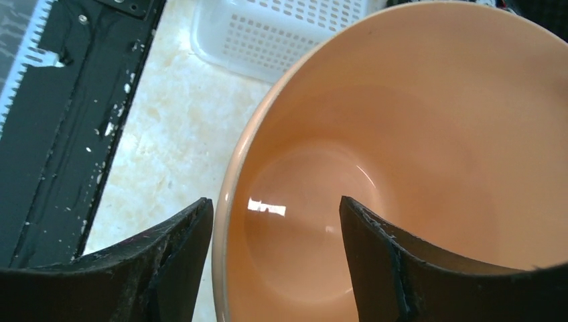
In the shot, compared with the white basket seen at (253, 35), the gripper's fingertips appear lower.
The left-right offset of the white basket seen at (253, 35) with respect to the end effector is 3.6 cm left.
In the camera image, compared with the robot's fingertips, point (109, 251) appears lower.
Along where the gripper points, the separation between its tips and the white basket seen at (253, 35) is 29.3 cm.
